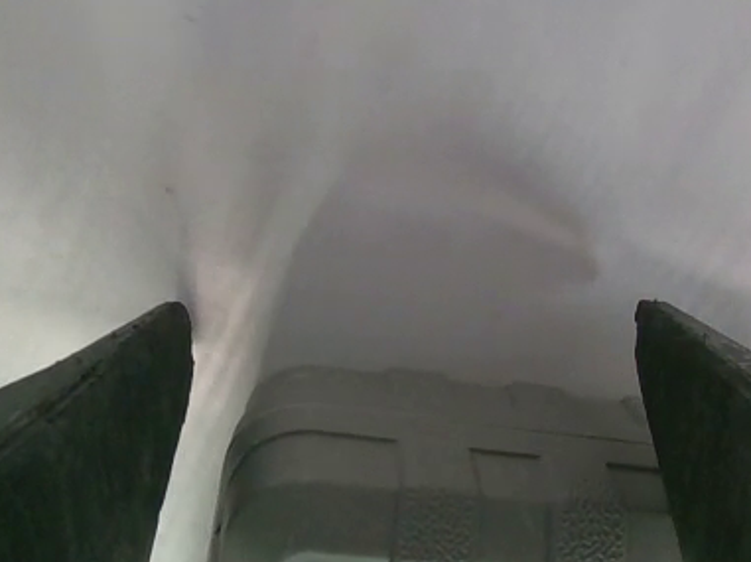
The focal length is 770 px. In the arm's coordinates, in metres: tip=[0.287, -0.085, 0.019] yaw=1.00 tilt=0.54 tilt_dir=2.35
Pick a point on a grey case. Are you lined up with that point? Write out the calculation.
Grey case: pixel (432, 537)
Going straight down, the gripper lands at: (407, 306)
Error right in the picture ≈ -0.001 m
Error up in the picture ≈ -0.027 m
Picture right, in the arm's axes = (cos(yaw), sin(yaw)) = (cos(1.00), sin(1.00)) = (0.540, 0.841)
Picture up, in the arm's axes = (-sin(yaw), cos(yaw)) = (-0.841, 0.540)
Move = error right × picture right + error up × picture up = -0.001 × (0.540, 0.841) + (-0.027) × (-0.841, 0.540) = (0.022, -0.015) m
Target = tip + move = (0.287, -0.085) + (0.022, -0.015) = (0.309, -0.100) m
Length of the move = √(0.022² + (-0.015)²) = 0.027 m
Lined up (within 0.02 m)? 0.027 ≥ 0.02, so no
